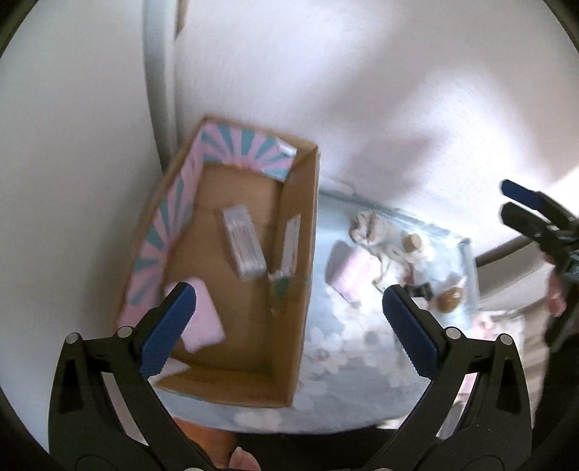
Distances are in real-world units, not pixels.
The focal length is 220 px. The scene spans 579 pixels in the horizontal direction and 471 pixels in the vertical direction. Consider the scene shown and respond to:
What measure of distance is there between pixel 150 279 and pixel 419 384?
0.482 m

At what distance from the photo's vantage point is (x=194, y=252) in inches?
11.63

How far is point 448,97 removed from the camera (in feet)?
0.649

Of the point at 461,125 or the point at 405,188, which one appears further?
the point at 405,188

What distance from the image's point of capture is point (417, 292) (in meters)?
0.359

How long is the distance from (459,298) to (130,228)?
1.987 feet

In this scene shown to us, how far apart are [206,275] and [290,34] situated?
32.0cm

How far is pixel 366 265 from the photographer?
0.339 meters

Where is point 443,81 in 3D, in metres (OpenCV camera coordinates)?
(0.188, -0.176, 0.183)

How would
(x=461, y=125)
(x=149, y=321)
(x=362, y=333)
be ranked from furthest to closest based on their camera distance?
(x=362, y=333), (x=461, y=125), (x=149, y=321)

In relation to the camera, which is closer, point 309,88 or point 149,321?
point 149,321

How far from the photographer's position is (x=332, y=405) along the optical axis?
25.4cm

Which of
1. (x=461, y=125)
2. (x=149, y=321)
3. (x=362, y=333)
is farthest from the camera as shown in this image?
(x=362, y=333)

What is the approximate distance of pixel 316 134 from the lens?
31.1 cm

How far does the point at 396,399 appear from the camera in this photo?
27.6cm

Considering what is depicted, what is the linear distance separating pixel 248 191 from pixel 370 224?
0.222m

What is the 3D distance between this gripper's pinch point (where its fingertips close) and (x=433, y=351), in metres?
0.089

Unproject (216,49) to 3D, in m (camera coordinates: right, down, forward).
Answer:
(-0.089, -0.215, 0.200)

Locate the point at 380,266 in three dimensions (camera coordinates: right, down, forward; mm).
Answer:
(154, 68, 356)

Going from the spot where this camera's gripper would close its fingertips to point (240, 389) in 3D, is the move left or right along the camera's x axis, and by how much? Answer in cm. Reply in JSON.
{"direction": "left", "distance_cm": 5.3}

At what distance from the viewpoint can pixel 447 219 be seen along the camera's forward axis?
1.317 ft

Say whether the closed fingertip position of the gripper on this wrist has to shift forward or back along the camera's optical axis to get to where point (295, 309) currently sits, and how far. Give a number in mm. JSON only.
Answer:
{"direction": "forward", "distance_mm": 88}

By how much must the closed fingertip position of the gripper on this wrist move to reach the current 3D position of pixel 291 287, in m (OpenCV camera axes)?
(0.002, 0.033, 0.113)

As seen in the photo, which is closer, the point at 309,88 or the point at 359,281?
the point at 309,88

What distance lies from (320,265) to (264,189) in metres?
0.155

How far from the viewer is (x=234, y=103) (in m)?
0.274

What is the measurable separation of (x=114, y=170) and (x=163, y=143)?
115 millimetres
